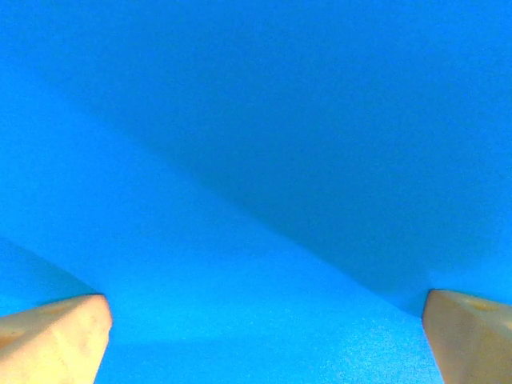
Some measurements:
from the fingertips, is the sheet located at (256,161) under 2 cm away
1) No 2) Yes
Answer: 1)
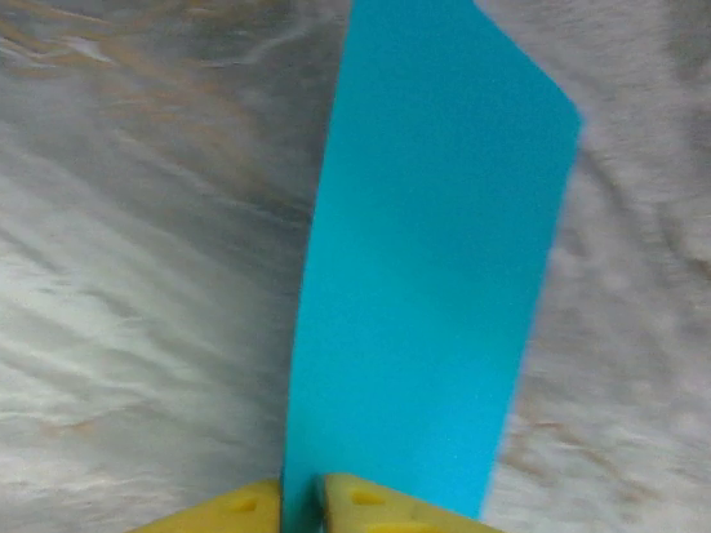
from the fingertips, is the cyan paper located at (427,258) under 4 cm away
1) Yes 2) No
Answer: 2)
